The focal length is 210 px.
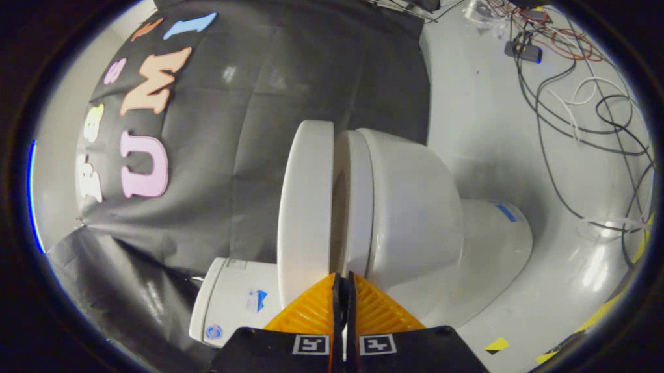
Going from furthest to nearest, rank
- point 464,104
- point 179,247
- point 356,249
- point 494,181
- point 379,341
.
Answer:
point 179,247 → point 464,104 → point 494,181 → point 356,249 → point 379,341

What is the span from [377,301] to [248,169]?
65.4 cm

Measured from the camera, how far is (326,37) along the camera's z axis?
58.7 cm

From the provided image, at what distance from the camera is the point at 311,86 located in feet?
2.047

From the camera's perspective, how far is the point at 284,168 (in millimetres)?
676

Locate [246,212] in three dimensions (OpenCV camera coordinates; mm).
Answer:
(-297, 102, 695)

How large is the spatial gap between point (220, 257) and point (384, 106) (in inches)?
34.53

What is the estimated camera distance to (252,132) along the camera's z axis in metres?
0.637

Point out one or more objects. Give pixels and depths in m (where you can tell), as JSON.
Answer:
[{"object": "grey floor", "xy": [488, 127], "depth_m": 0.434}, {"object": "cloth wall", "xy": [293, 82], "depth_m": 0.614}, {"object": "pedestal", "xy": [494, 244]}]

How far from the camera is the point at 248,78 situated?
59.3cm

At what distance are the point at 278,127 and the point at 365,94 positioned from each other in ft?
1.020

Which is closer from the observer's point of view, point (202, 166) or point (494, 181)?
point (494, 181)

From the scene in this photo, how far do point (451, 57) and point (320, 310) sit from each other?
0.907 m

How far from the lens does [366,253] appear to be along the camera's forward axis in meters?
0.135

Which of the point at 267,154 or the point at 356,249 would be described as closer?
the point at 356,249

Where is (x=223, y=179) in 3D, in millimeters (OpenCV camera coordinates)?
(-370, -32, 660)

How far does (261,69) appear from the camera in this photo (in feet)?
1.935

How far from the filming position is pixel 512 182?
35.2 centimetres
